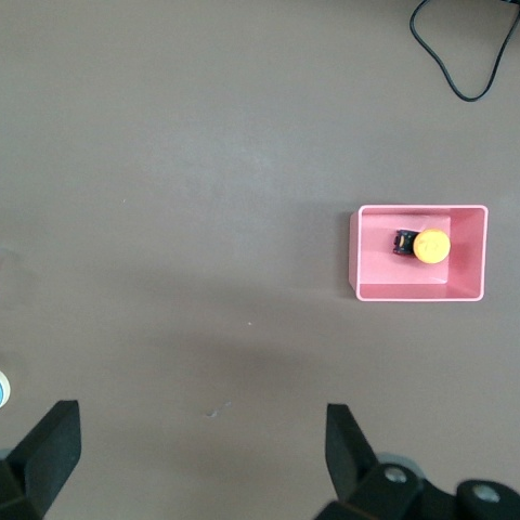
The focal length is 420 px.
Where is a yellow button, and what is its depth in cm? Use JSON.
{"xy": [432, 244], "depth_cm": 45.8}
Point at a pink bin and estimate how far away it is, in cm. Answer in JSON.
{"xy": [381, 275], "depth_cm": 54.2}
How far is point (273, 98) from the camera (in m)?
0.527
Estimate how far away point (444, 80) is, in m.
0.518
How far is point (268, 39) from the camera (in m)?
0.521
